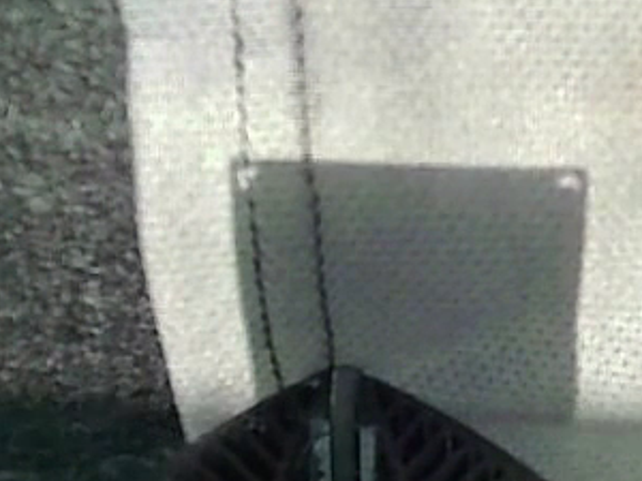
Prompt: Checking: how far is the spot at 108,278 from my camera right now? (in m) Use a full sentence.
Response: The spot at 108,278 sits 0.124m from the camera.

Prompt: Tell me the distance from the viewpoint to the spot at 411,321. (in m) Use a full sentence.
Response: In camera coordinates, the spot at 411,321 has a depth of 0.122m.

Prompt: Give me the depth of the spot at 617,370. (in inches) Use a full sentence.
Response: From the lens, the spot at 617,370 is about 4.8in away.

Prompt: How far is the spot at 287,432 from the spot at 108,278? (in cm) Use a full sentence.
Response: Taking depth into account, the spot at 287,432 and the spot at 108,278 are 3.0cm apart.

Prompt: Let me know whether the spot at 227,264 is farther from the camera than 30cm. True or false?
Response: false

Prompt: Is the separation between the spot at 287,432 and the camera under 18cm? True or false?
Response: true

